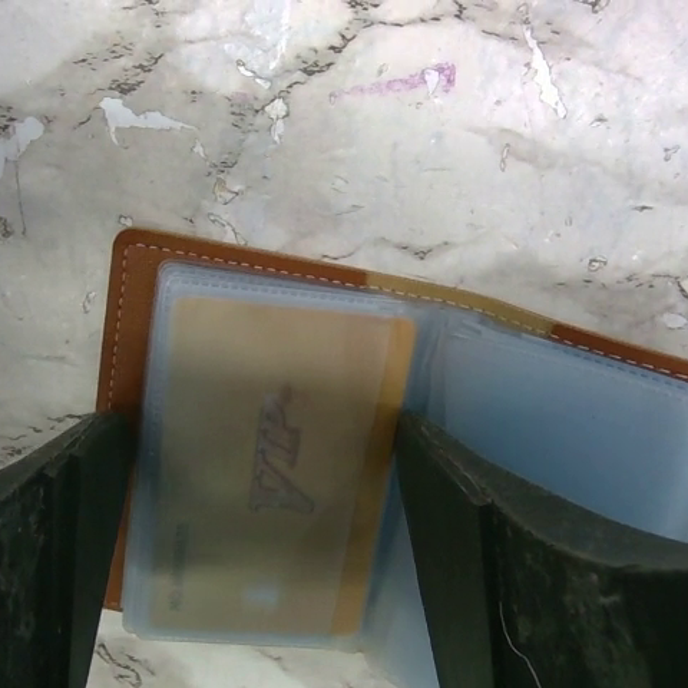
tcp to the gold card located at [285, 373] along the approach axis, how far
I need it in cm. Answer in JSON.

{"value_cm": 0.7}

